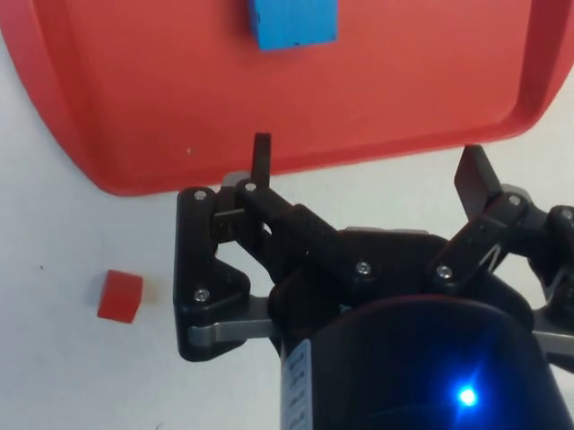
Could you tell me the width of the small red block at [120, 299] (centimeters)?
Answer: 3.0 centimeters.
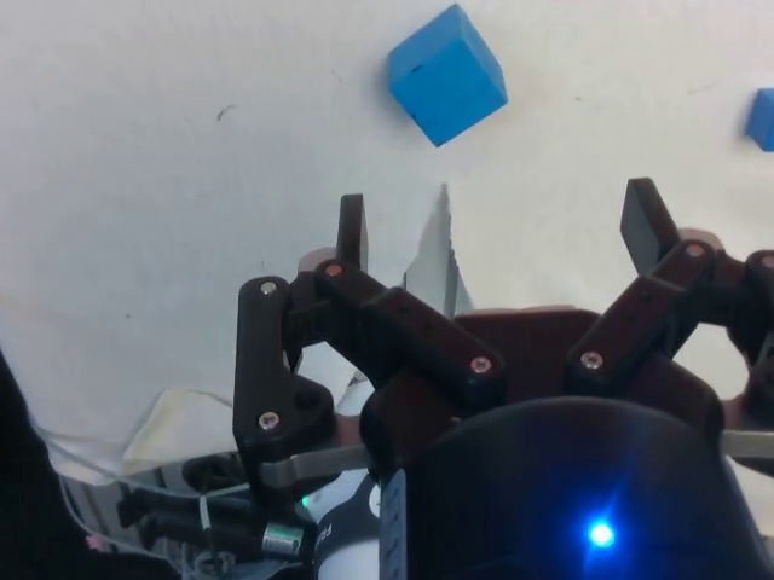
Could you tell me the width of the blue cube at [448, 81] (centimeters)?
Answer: 5.9 centimeters.
